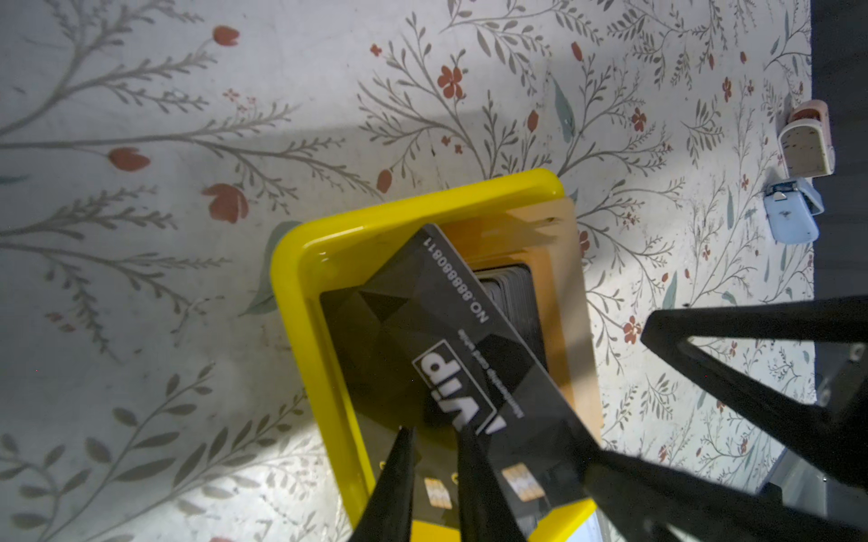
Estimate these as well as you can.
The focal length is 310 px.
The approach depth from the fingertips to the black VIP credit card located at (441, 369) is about 7 mm.
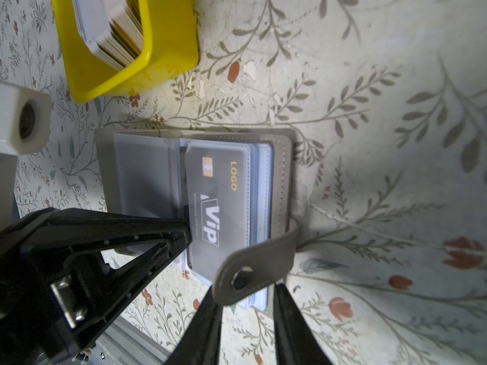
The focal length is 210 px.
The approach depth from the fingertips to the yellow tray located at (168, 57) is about 61 mm.
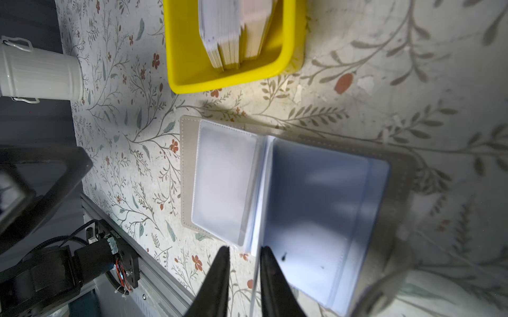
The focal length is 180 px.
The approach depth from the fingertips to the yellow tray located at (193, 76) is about 82 mm.
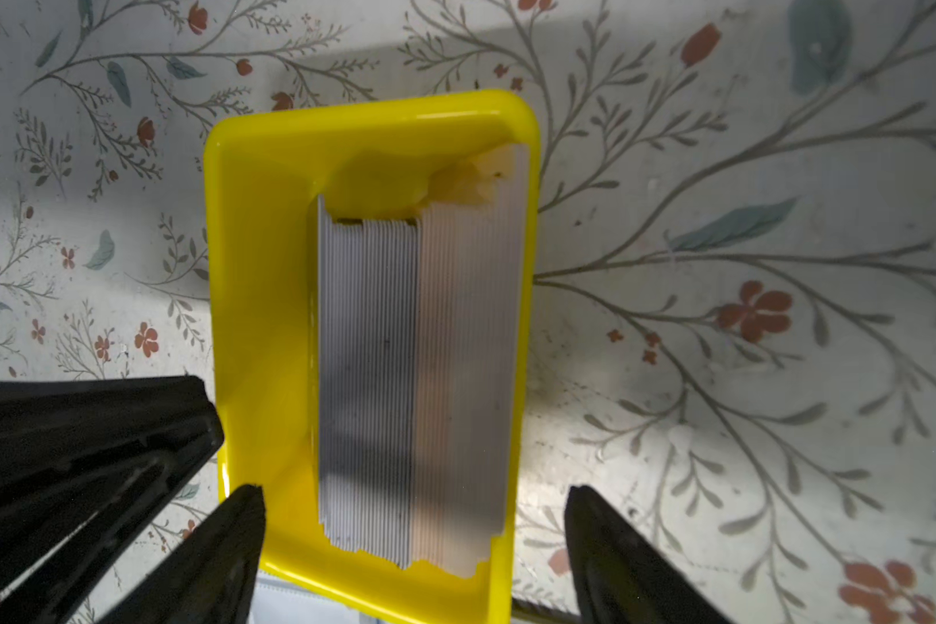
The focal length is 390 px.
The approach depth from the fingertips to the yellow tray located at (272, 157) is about 63 mm.
